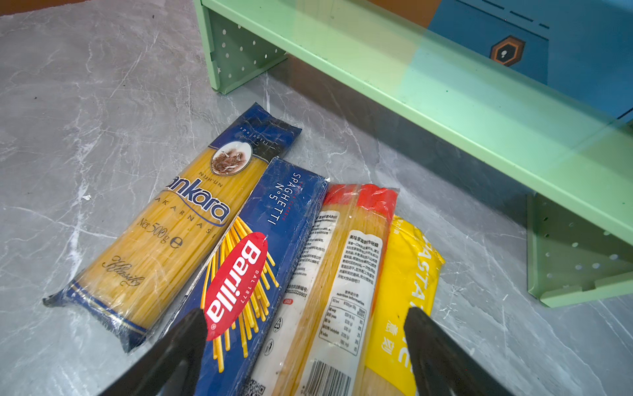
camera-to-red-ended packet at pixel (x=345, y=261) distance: 0.198 metres
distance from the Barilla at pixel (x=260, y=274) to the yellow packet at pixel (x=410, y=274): 0.144 metres
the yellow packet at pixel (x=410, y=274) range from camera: 0.217 metres
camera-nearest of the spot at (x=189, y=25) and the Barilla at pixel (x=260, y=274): the Barilla at pixel (x=260, y=274)
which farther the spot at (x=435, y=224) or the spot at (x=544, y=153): the spot at (x=435, y=224)
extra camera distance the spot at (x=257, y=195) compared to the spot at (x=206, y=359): 0.081 metres
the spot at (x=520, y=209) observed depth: 0.338 metres
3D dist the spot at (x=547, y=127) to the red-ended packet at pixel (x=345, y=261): 0.239 metres
